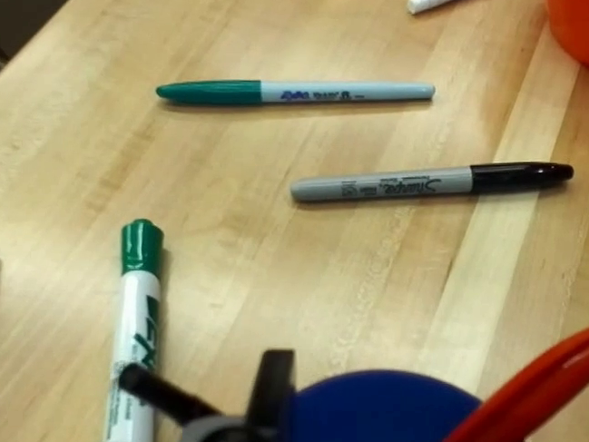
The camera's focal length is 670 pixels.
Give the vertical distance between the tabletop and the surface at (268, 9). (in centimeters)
Roughly 0.0 centimeters.

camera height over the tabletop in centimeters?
Roughly 25.8 centimeters.

